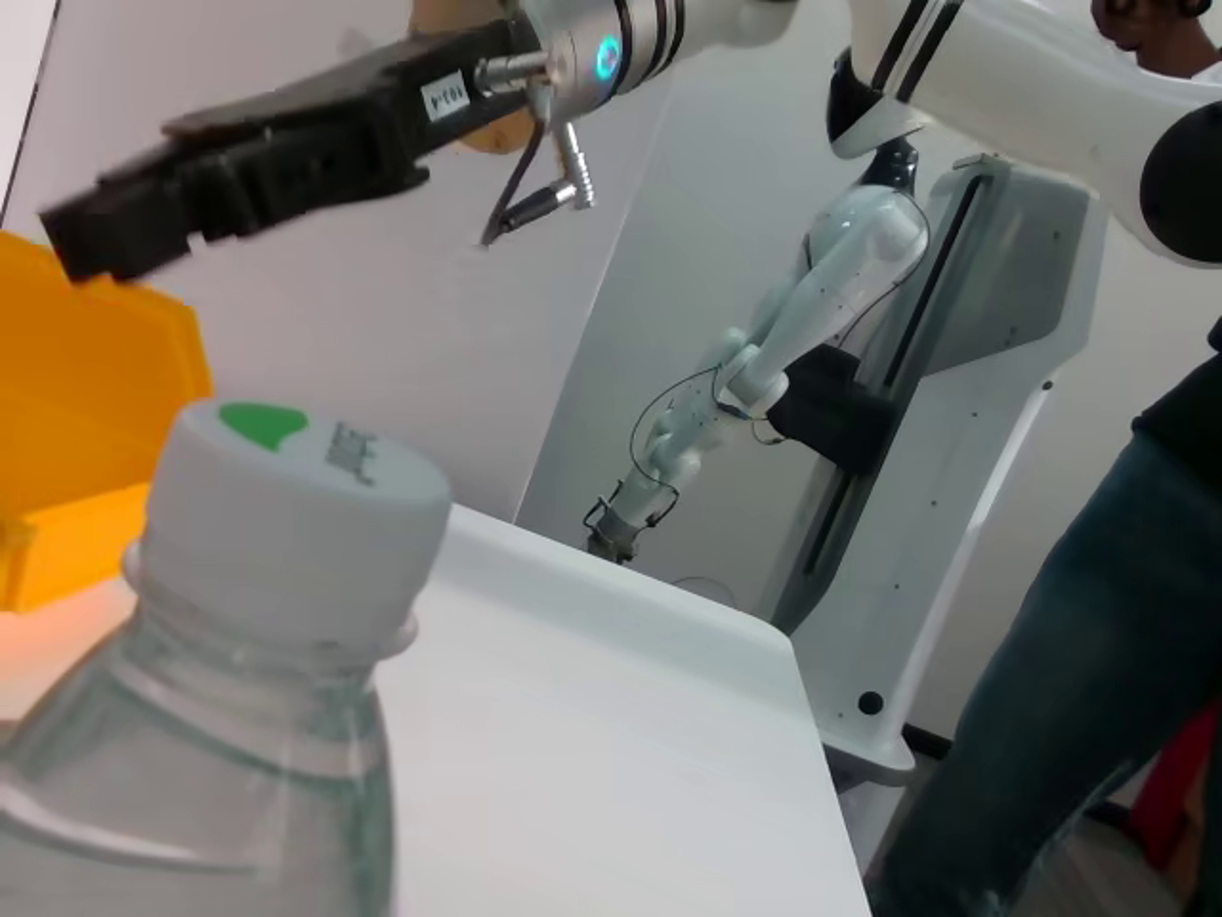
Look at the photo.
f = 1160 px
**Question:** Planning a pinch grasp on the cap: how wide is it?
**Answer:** 0.031 meters

